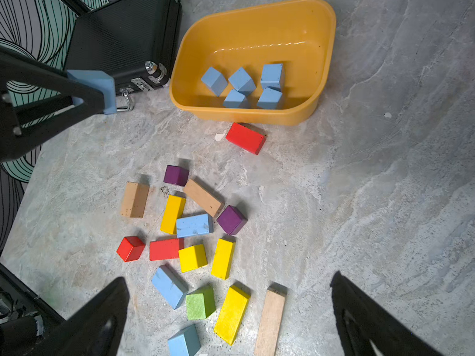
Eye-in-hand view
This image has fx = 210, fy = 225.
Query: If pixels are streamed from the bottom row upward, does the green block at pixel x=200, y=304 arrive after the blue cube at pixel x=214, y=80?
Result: No
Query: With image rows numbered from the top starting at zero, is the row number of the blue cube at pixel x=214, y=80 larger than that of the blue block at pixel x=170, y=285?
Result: No
